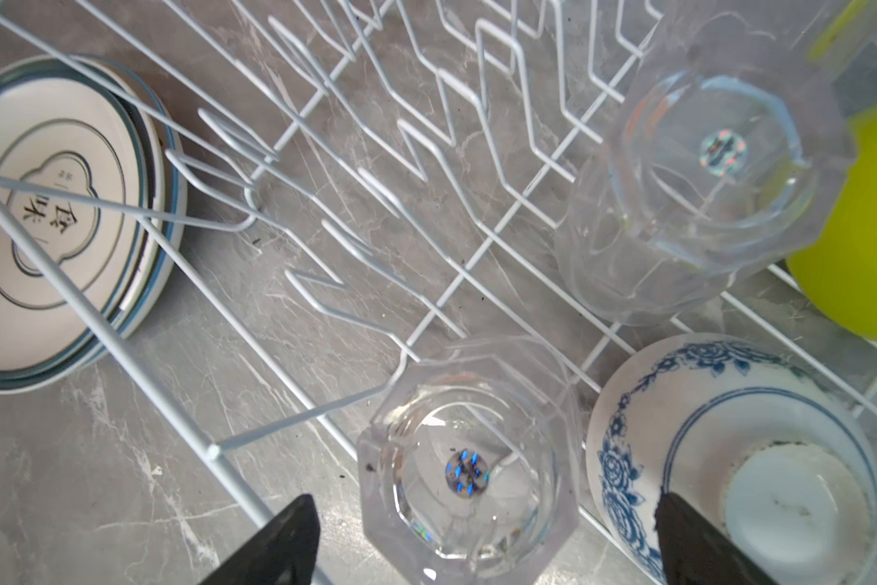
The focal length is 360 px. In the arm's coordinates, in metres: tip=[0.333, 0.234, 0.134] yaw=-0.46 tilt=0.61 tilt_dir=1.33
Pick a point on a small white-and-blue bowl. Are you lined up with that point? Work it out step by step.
Small white-and-blue bowl: at (705, 419)
Going straight down, the gripper lands at: (486, 499)
Error right in the image ≈ 0.078 m
Error up in the image ≈ 0.015 m
Image right, in the arm's axes = (cos(yaw), sin(yaw)) = (cos(-0.46), sin(-0.46)) = (0.896, -0.444)
Image up, in the arm's axes = (-sin(yaw), cos(yaw)) = (0.444, 0.896)
Move = error right × image right + error up × image up = 0.078 × (0.896, -0.444) + 0.015 × (0.444, 0.896) = (0.077, -0.021) m
Goal = tip + move = (0.333, 0.234) + (0.077, -0.021) = (0.410, 0.213) m
Distance to move = √(0.077² + (-0.021)²) = 0.080 m
Lined up (within 0.02 m)? 0.080 ≥ 0.02, so no
